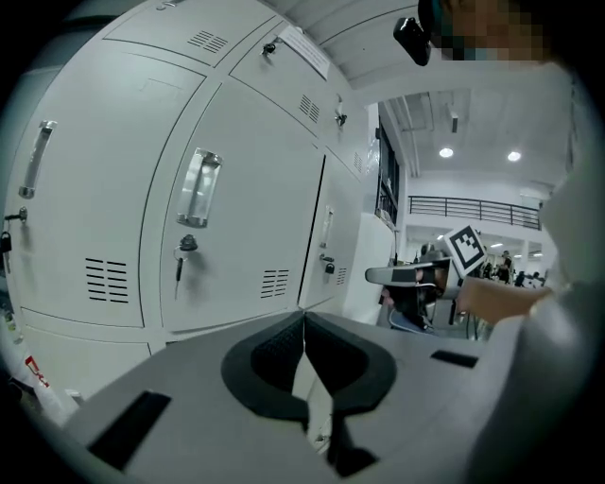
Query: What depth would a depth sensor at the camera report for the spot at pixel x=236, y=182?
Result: 209 mm.
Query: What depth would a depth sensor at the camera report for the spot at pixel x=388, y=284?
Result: 197 mm.
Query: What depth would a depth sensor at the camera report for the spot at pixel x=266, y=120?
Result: 226 mm.
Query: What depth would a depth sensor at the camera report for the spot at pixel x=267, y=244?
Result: 270 mm.
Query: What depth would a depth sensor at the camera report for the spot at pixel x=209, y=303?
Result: 196 mm.
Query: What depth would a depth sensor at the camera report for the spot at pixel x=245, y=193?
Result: 222 mm.
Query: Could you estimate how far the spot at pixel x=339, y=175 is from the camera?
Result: 419 mm.
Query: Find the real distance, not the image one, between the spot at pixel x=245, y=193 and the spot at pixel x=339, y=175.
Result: 317 mm.
